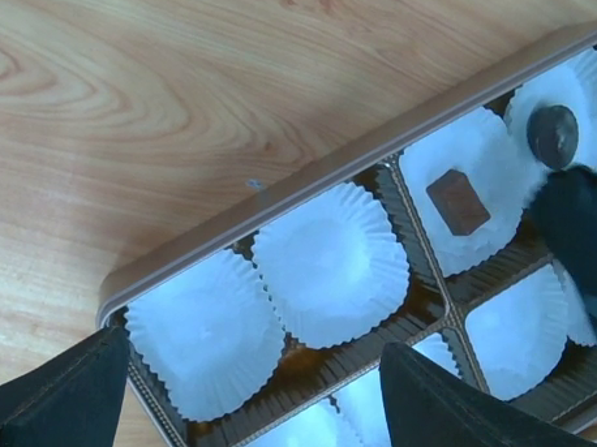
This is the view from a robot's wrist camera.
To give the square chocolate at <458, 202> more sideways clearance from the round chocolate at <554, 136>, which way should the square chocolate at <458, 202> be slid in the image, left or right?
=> left
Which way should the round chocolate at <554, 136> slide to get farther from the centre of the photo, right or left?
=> right
